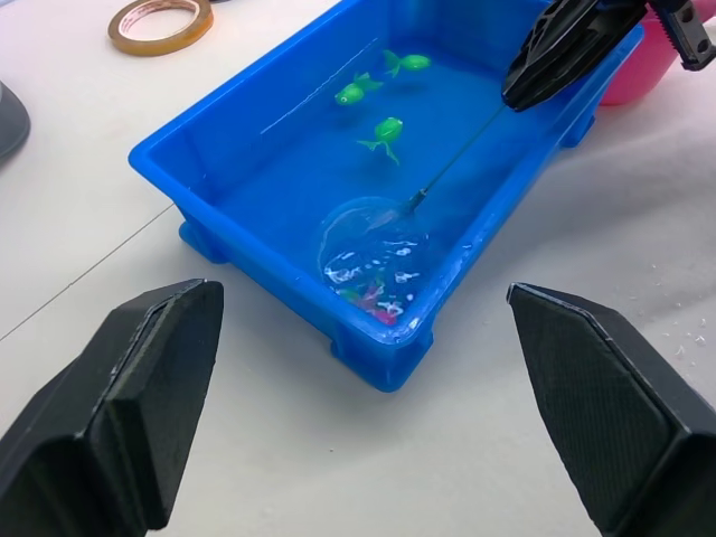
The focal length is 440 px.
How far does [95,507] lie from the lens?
0.06m

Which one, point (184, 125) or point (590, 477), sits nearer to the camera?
point (590, 477)

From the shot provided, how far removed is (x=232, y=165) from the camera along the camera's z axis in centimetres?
28.4

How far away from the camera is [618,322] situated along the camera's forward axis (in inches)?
2.82

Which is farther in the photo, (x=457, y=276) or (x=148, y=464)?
(x=457, y=276)

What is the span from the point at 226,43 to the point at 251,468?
0.37 metres

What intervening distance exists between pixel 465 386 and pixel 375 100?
0.22m

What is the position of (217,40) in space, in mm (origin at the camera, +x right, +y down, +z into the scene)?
(-130, -214, 409)

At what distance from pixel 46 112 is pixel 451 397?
40.0cm

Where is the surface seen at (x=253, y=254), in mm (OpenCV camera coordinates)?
(-46, -6, 197)

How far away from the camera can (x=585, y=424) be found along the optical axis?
7.0 centimetres

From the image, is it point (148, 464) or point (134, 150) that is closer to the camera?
point (148, 464)

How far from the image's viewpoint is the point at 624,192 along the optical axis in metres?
0.28

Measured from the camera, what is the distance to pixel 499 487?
7.95 inches

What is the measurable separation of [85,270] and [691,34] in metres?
0.35

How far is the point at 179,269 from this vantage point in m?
0.27

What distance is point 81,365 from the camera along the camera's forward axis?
60 millimetres

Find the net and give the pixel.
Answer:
(375, 224)
